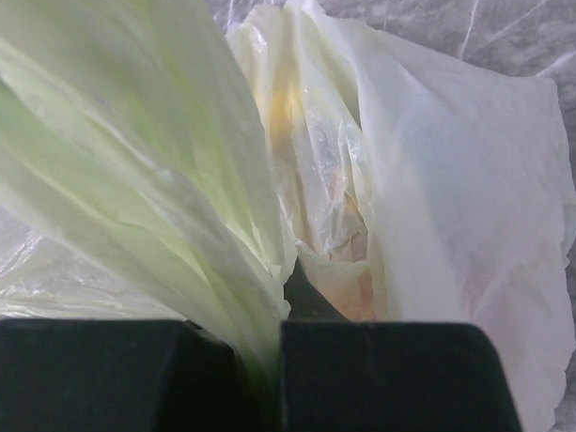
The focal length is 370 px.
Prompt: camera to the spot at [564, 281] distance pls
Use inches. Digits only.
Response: 6.7

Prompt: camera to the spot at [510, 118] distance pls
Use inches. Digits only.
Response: 6.8

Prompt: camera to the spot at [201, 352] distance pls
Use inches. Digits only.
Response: 1.6

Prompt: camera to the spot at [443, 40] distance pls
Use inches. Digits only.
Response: 7.9

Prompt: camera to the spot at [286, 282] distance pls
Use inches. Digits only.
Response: 4.2

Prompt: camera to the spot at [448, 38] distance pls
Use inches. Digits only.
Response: 7.8

